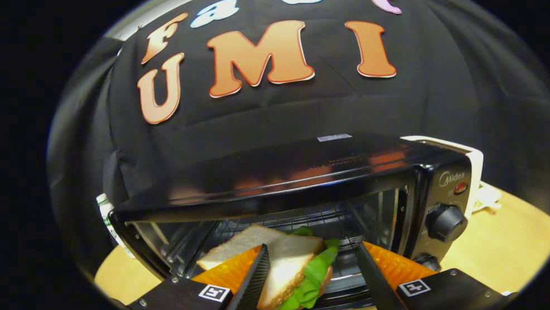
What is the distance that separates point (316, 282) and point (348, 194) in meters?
0.091

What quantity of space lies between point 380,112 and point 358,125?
0.295 ft

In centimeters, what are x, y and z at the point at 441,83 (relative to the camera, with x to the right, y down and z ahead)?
(61.2, -35.3, 43.0)

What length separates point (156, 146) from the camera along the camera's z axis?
60.2 cm

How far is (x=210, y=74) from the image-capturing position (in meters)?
0.530

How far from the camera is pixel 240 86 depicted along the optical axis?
1.723 feet

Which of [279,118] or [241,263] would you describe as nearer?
[241,263]

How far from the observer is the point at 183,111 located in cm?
56.3

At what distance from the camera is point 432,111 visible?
46.0 centimetres

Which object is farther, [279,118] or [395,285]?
[279,118]

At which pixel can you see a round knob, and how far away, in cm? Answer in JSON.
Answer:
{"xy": [447, 222], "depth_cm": 7.3}

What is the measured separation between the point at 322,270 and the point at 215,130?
53.7 centimetres

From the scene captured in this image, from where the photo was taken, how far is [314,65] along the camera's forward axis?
1.605 ft

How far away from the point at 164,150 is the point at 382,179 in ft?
2.302

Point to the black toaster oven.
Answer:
[303, 172]

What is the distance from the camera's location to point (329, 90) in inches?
19.57

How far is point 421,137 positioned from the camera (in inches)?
11.06

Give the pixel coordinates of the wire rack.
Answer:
[303,222]

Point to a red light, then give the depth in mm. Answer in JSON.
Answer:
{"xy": [460, 188], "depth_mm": 76}

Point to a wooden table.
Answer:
[504, 242]

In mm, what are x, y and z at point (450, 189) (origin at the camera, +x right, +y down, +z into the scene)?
(115, 23, 77)

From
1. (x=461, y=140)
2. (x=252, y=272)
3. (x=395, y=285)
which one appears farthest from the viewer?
(x=461, y=140)
